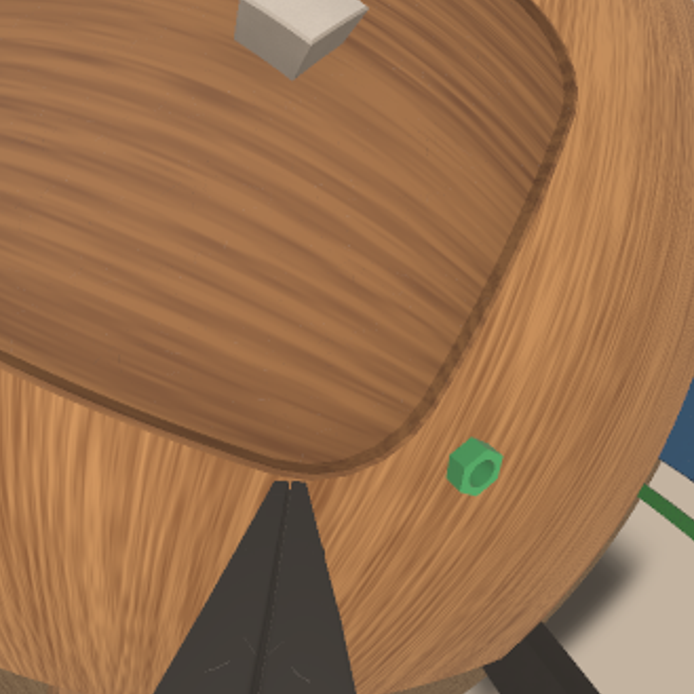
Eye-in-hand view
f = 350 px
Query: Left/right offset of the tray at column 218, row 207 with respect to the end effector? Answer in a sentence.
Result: Seen from the wrist camera, the tray is offset from the fingertips by 2.4 cm to the left.
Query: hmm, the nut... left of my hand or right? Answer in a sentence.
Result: To reach the nut, the hand has to go right.
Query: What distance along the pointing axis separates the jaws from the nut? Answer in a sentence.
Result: Measured along the approach axis, the fingertips are short of the nut by 4.2 cm.
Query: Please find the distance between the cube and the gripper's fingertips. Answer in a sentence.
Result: The gap from the gripper tips to the cube is around 14.5 cm.
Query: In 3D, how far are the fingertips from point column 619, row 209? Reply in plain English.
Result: Straight-line range from the fingertips to point column 619, row 209: 25.1 cm.
